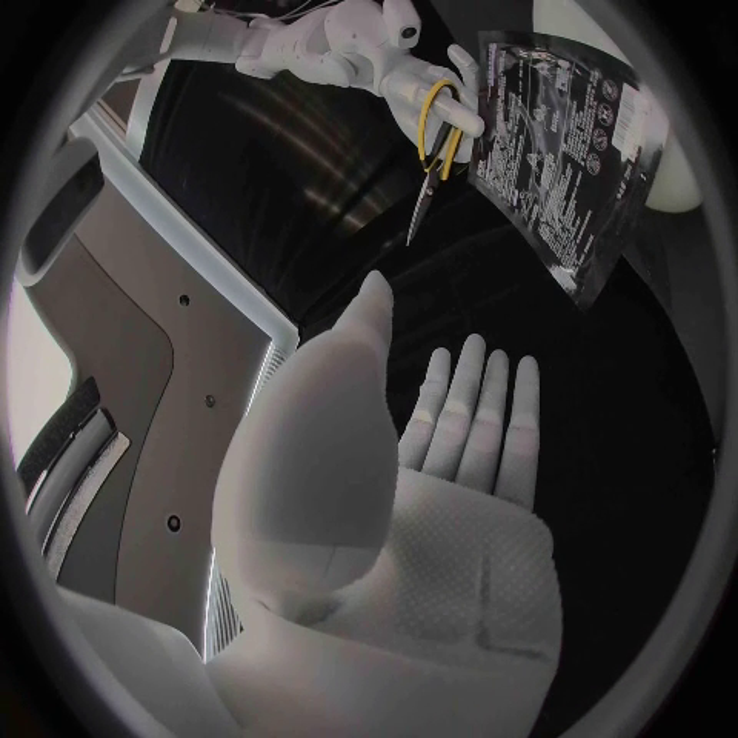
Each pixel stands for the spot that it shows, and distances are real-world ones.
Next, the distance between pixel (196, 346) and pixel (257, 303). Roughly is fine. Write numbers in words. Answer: fifty-seven centimetres
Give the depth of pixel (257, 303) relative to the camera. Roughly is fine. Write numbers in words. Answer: one hundred forty-nine centimetres
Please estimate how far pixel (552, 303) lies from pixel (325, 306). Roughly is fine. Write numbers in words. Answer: one hundred forty-three centimetres
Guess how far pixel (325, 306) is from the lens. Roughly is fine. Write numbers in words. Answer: one hundred fifty-six centimetres
